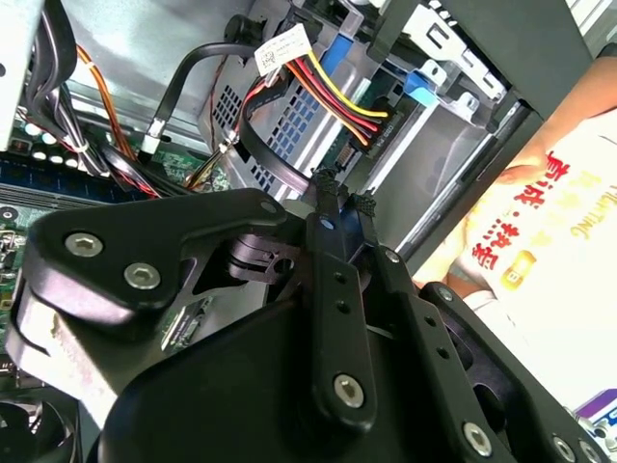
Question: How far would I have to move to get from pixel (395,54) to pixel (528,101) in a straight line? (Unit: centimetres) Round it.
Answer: Best guess: 8 centimetres.

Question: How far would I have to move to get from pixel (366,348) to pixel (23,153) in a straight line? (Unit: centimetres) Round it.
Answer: Best guess: 26 centimetres.

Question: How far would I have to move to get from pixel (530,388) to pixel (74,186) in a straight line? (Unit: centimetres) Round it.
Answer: Best guess: 27 centimetres.

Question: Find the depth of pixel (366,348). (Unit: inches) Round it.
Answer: Roughly 3 inches from the viewpoint.

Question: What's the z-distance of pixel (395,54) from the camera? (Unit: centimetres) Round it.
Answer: The camera is 16 centimetres from pixel (395,54).

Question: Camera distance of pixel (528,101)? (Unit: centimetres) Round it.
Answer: Around 19 centimetres.

